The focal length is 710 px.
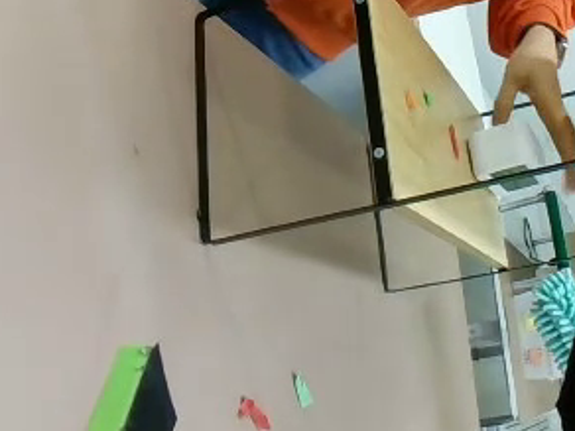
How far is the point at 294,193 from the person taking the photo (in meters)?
0.706

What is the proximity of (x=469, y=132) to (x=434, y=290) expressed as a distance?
0.400 metres

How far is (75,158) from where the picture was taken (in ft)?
1.454

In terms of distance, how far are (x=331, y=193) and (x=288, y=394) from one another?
10.36 inches

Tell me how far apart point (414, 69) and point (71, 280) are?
352 millimetres

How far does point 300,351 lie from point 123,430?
546mm

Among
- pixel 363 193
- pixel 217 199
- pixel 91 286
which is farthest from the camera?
pixel 363 193

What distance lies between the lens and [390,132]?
0.498m

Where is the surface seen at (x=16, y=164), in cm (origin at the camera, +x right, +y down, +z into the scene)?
(-15.9, -2.9, 39.6)

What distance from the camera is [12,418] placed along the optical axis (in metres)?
0.343

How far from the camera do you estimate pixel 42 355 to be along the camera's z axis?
0.376m

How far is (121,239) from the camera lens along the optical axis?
46.5cm

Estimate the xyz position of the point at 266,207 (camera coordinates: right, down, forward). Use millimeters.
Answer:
(-19, -7, 651)

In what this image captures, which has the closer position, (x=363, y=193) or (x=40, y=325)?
(x=40, y=325)

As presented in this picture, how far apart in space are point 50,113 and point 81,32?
0.077 meters

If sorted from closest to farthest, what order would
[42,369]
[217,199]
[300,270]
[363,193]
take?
[42,369] → [217,199] → [300,270] → [363,193]

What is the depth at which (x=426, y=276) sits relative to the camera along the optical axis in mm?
1061

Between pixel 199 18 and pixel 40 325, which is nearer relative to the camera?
pixel 40 325

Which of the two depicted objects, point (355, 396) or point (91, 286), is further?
point (355, 396)

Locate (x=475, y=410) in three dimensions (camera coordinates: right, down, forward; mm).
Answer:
(312, 332, 1139)

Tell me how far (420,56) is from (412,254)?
0.451 metres

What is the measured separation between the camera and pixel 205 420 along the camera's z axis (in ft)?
1.634

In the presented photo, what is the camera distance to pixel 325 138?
2.680 feet
